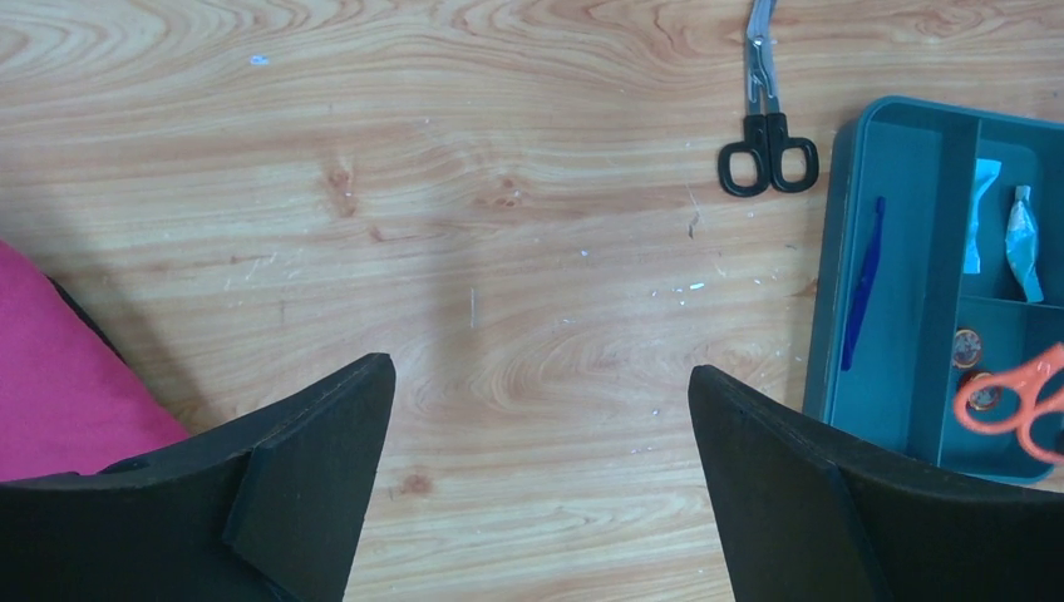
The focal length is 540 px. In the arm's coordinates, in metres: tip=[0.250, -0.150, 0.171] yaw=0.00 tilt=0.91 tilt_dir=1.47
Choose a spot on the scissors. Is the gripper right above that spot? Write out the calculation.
Scissors: pixel (766, 137)
Going straight down, the gripper lands at: (507, 346)
Error right in the image ~ 0.150 m
Error up in the image ~ 0.126 m
Image right, in the arm's axes = (cos(yaw), sin(yaw)) = (cos(0.00), sin(0.00)) = (1.000, 0.000)
Image up, in the arm's axes = (-sin(yaw), cos(yaw)) = (0.000, 1.000)
Move = error right * image right + error up * image up = 0.150 * (1.000, 0.000) + 0.126 * (0.000, 1.000) = (0.150, 0.126) m
New position = tip + move = (0.250, -0.150) + (0.150, 0.126) = (0.400, -0.024) m
Distance to move = sqrt(0.150**2 + 0.126**2) = 0.196 m
Lined up (within 0.02 m)? 0.196 >= 0.02, so no
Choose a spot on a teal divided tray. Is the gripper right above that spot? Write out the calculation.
Teal divided tray: pixel (914, 143)
Going straight down, the gripper lands at: (507, 346)
Error right in the image ~ 0.249 m
Error up in the image ~ 0.129 m
Image right, in the arm's axes = (cos(yaw), sin(yaw)) = (cos(0.00), sin(0.00)) = (1.000, 0.000)
Image up, in the arm's axes = (-sin(yaw), cos(yaw)) = (0.000, 1.000)
Move = error right * image right + error up * image up = 0.249 * (1.000, 0.000) + 0.129 * (0.000, 1.000) = (0.249, 0.129) m
New position = tip + move = (0.250, -0.150) + (0.249, 0.129) = (0.499, -0.021) m
Distance to move = sqrt(0.249**2 + 0.129**2) = 0.280 m
Lined up (within 0.02 m)? 0.280 >= 0.02, so no
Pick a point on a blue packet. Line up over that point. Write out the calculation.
Blue packet: pixel (1021, 235)
Going straight down, the gripper lands at: (507, 346)
Error right in the image ~ 0.320 m
Error up in the image ~ 0.074 m
Image right, in the arm's axes = (cos(yaw), sin(yaw)) = (cos(0.00), sin(0.00)) = (1.000, 0.000)
Image up, in the arm's axes = (-sin(yaw), cos(yaw)) = (0.000, 1.000)
Move = error right * image right + error up * image up = 0.320 * (1.000, 0.000) + 0.074 * (0.000, 1.000) = (0.320, 0.074) m
New position = tip + move = (0.250, -0.150) + (0.320, 0.074) = (0.570, -0.076) m
Distance to move = sqrt(0.320**2 + 0.074**2) = 0.328 m
Already lined up (within 0.02 m)? 0.328 >= 0.02, so no
